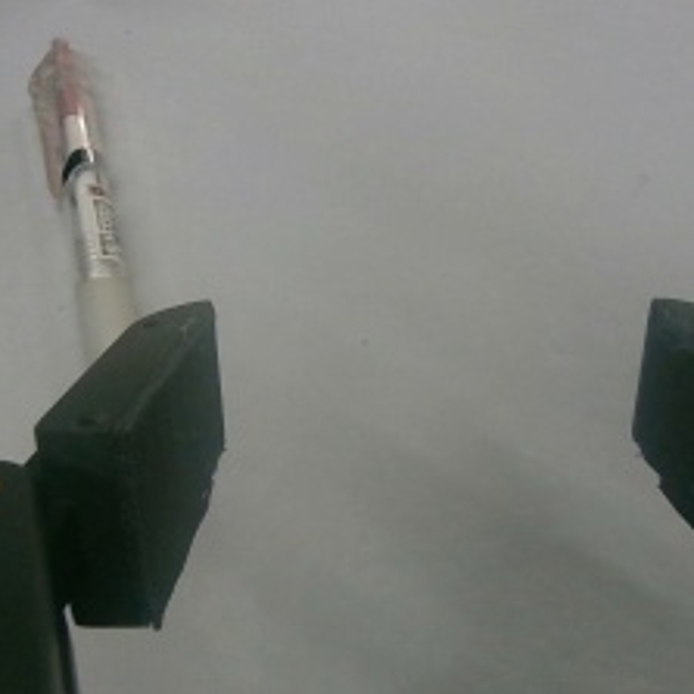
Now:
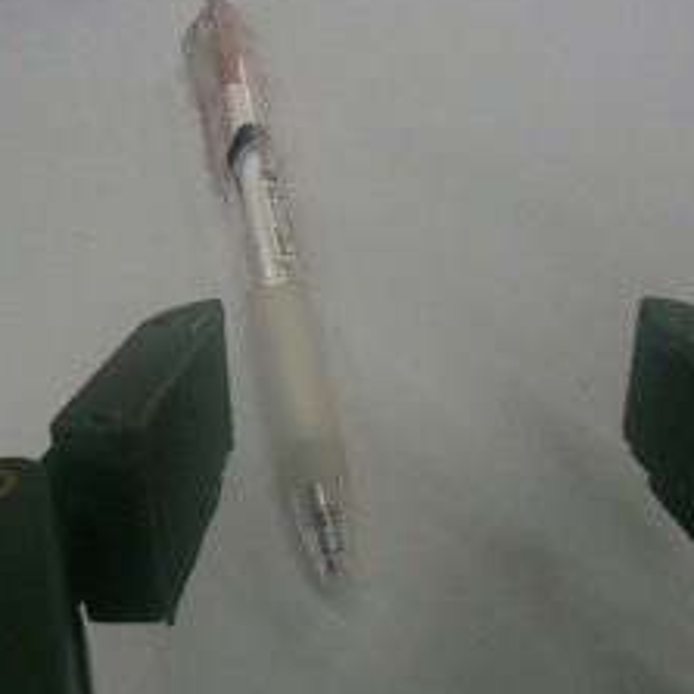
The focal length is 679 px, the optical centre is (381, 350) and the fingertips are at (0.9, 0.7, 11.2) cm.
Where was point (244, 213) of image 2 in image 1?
[75, 223]
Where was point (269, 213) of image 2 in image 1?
[94, 221]
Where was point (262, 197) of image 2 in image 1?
[90, 209]
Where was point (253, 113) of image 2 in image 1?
[88, 140]
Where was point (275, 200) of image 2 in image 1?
[101, 211]
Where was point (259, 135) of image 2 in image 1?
[91, 158]
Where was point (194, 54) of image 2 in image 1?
[39, 94]
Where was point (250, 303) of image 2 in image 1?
[78, 296]
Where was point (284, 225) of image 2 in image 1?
[108, 231]
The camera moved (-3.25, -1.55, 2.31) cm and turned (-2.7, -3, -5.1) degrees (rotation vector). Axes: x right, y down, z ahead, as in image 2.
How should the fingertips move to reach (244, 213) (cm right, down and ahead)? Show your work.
Match in image 1: (75, 223)
Lens distortion: small
Without the rotation = (75, 223) rotated by (2.7, 3, 5.1) degrees = (127, 168)
Parallax in x = 127 - 244 = -117 px
Pixels from centre = 127 - 381 = -254 px
Depth = (focal length × move right - pixels from centre × move ahead) / parallax = (679 × (-3.25) - (-254) × 2.31) / (-117) = (-2206.75 - (-586.74)) / (-117) = -1620.01 / (-117) = 13.8 cm
Right of the camera = (x - centre x) × depth / focal length = (244 - 381) × 13.8 / 679 = -2.8 cm
Down from the camera = (y - centre y) × depth / focal length = (213 - 350) × 13.8 / 679 = -2.8 cm
From the fingertips = (right, down, depth) - fingertips = (-2.8, -2.8, 13.8) - (0.9, 0.7, 11.2) = (-3.7, -3.5, 2.6) cm
Would closing now pinch that exact spot? no
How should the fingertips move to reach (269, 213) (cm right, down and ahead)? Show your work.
Match in image 1: (94, 221)
Lens distortion: small
Without the rotation = (94, 221) rotated by (2.7, 3, 5.1) degrees = (146, 167)
Parallax in x = 146 - 269 = -123 px
Pixels from centre = 146 - 381 = -235 px
Depth = (focal length × move right - pixels from centre × move ahead) / parallax = (679 × (-3.25) - (-235) × 2.31) / (-123) = (-2206.75 - (-542.85)) / (-123) = -1663.9 / (-123) = 13.5 cm
Right of the camera = (x - centre x) × depth / focal length = (269 - 381) × 13.5 / 679 = -2.2 cm
Down from the camera = (y - centre y) × depth / focal length = (213 - 350) × 13.5 / 679 = -2.7 cm
From the fingertips = (right, down, depth) - fingertips = (-2.2, -2.7, 13.5) - (0.9, 0.7, 11.2) = (-3.1, -3.4, 2.3) cm
Would closing now pinch that exact spot? no
